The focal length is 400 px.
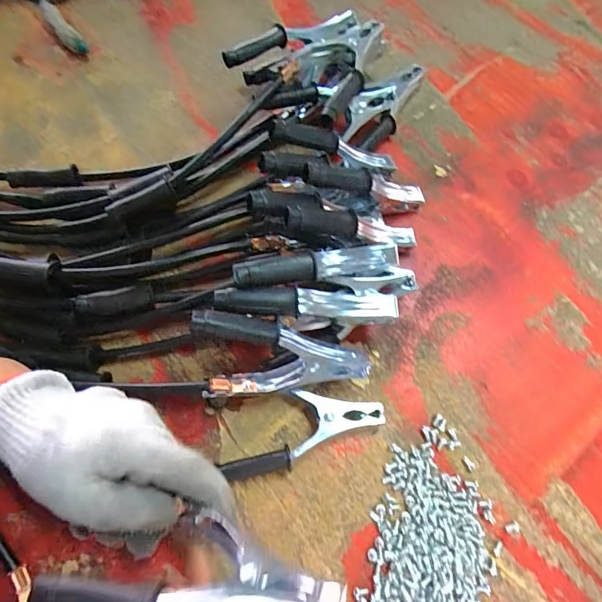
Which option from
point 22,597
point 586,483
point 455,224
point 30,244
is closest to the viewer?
point 22,597

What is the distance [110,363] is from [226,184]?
0.207 m

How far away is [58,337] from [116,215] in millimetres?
119

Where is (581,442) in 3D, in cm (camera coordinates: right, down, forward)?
(24.0, 12.1, 33.9)

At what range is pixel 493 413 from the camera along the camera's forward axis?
350 millimetres

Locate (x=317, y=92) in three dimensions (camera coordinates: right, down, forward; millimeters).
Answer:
(17, -206, 402)

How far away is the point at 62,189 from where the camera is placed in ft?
1.302

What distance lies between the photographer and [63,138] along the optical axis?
1.422 ft

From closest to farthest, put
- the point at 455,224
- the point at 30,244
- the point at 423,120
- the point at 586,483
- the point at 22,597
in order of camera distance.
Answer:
the point at 22,597
the point at 586,483
the point at 30,244
the point at 455,224
the point at 423,120

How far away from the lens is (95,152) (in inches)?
16.92

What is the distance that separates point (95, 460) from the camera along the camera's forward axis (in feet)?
0.755

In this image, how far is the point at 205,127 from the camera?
446 millimetres

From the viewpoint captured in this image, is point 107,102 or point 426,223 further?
point 107,102

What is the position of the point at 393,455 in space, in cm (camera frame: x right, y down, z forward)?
(7.7, 12.9, 33.3)

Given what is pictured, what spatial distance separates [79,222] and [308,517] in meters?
0.329

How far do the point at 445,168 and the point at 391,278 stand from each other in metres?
0.174

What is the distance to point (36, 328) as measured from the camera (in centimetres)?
34.2

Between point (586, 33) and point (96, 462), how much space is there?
700 mm

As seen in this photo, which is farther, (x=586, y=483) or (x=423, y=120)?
(x=423, y=120)

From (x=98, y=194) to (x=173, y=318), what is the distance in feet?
0.471

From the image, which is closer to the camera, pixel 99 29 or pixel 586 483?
pixel 586 483

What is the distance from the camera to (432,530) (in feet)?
1.015

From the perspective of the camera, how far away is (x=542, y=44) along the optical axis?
500mm
